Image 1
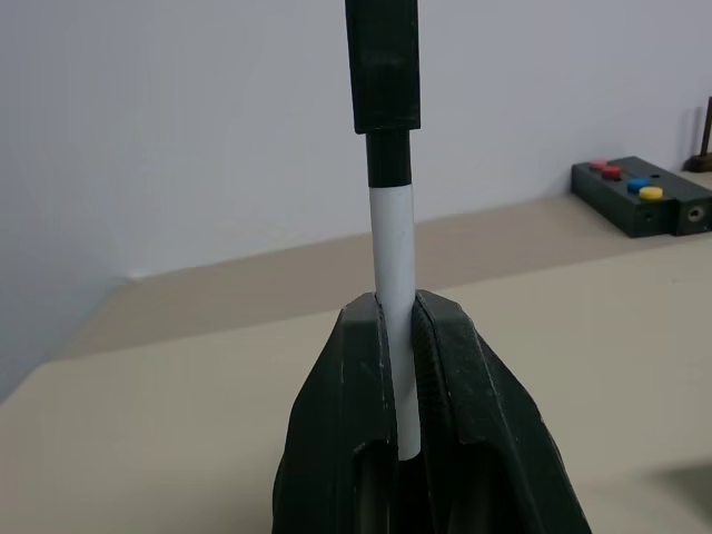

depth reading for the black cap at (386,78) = 7.8 cm
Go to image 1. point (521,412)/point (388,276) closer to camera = point (521,412)
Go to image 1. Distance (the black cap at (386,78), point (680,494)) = 24.9 cm
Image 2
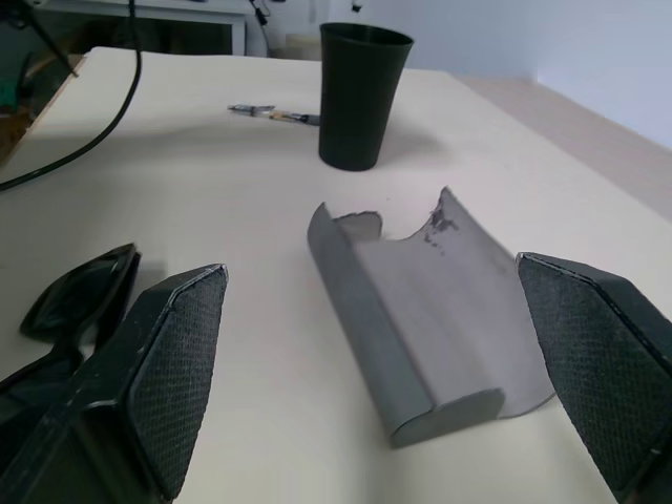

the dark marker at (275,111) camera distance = 48.6 cm
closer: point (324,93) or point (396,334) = point (396,334)
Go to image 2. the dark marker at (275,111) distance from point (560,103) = 51.1 cm
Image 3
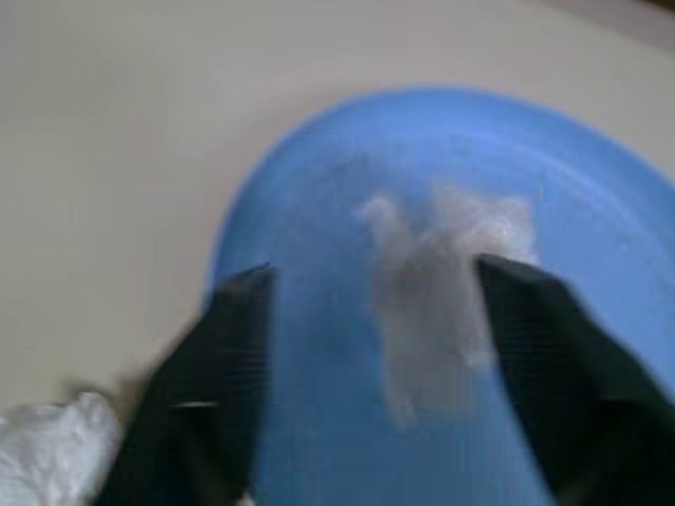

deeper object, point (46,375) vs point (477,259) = point (46,375)
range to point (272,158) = 17.7 cm
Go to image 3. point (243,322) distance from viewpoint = 7.3 cm
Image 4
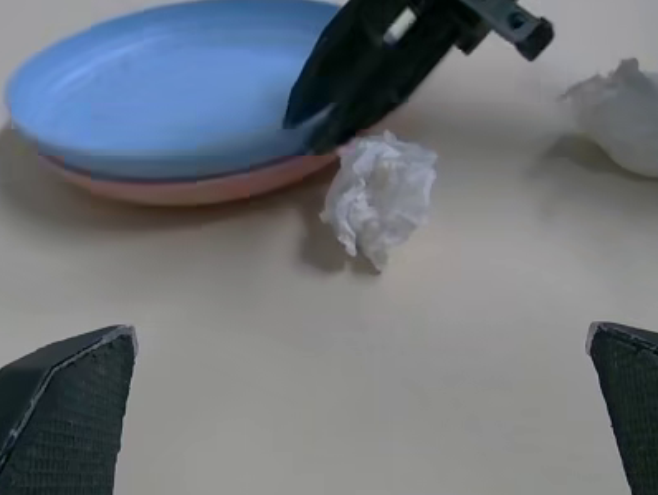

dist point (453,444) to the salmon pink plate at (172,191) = 14.8 cm
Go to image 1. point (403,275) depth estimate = 9.1 cm
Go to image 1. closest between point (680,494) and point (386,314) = point (386,314)
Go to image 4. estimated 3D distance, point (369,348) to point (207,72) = 22.3 cm
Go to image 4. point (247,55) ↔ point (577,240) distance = 22.8 cm
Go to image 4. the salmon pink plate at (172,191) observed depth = 26.7 cm
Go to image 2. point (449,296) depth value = 27.4 cm
